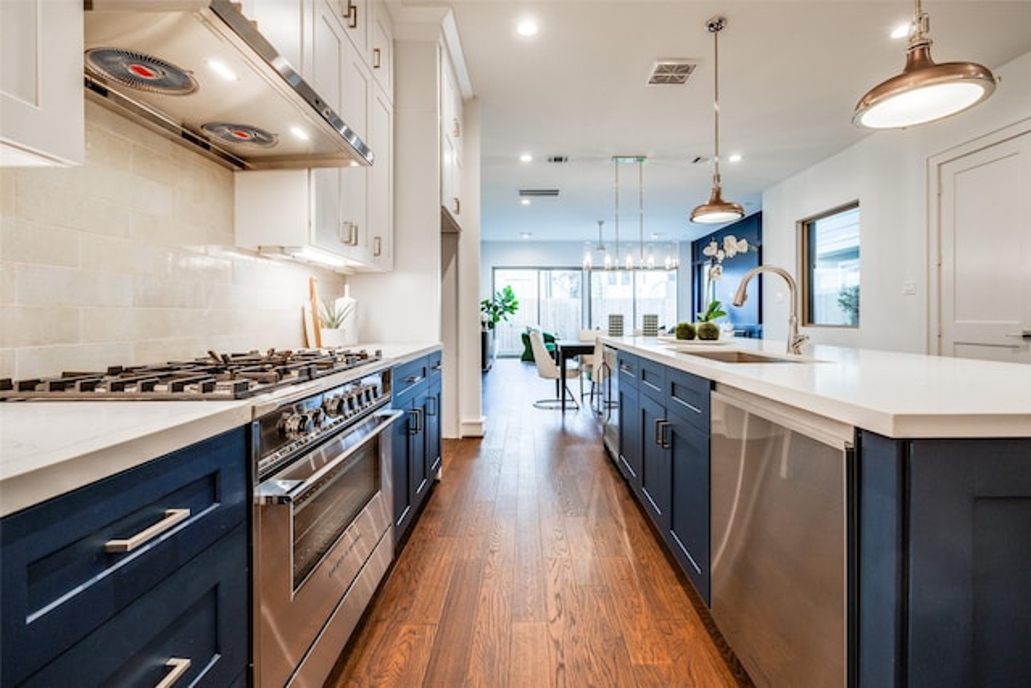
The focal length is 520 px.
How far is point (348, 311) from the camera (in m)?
2.704
